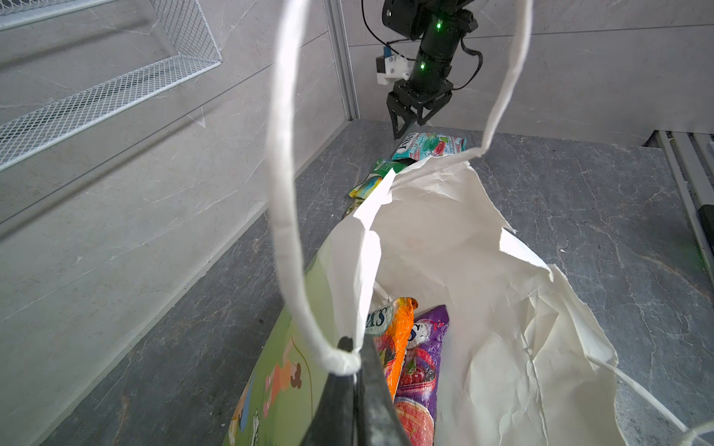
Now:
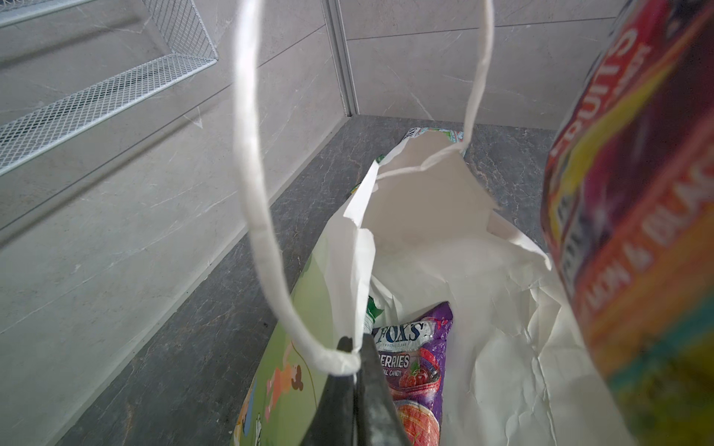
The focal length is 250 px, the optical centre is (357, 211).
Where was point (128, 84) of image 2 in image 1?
[135, 83]
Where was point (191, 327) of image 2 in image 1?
[188, 322]
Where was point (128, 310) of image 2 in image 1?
[127, 303]
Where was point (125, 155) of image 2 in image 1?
[130, 151]
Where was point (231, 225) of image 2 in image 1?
[231, 223]
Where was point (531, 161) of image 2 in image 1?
[527, 168]
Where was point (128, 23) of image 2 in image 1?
[137, 25]
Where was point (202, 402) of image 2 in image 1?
[196, 395]
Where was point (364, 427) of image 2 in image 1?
on the gripper
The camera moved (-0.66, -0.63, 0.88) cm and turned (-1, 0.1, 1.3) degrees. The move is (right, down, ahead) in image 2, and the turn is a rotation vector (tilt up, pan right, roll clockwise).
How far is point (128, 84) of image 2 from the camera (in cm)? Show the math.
In image 1: (135, 83)
Lens distortion: small, but non-square pixels can throw off triangulation
Depth by eye ~ 30.6 cm
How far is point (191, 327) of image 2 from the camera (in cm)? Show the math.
In image 1: (188, 322)
Lens distortion: small
Without the rotation = (188, 322) rotated by (1, -0.1, -1.3) degrees = (191, 321)
Parallax in y = 321 - 327 = -6 px, too small to triangulate
Depth by eye ~ 40.5 cm
